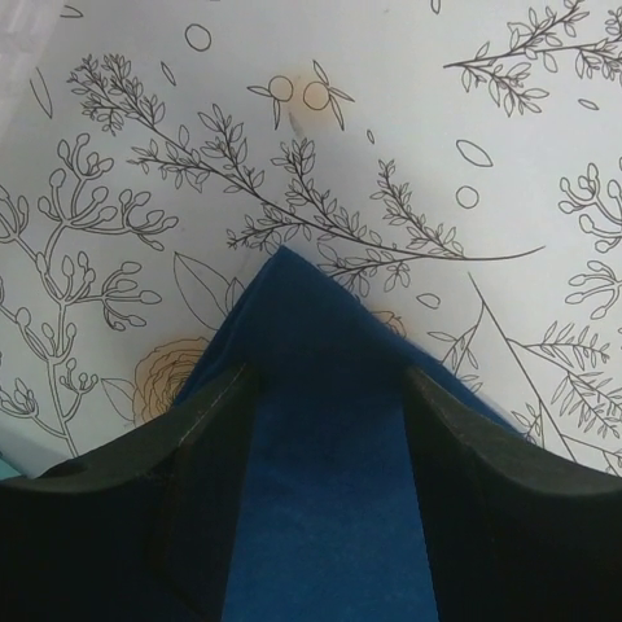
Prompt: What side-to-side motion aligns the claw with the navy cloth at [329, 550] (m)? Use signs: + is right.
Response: +0.002

